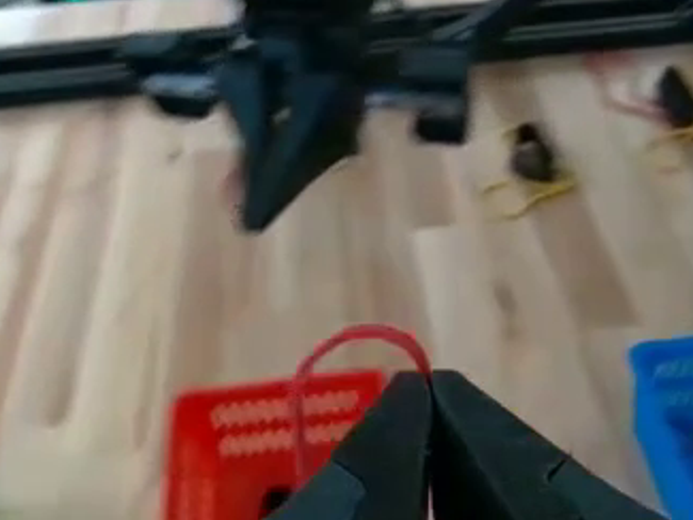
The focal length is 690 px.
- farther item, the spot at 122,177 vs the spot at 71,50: The spot at 71,50
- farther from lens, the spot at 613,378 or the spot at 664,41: The spot at 664,41
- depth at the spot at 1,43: 687 mm
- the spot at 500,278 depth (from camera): 461 mm
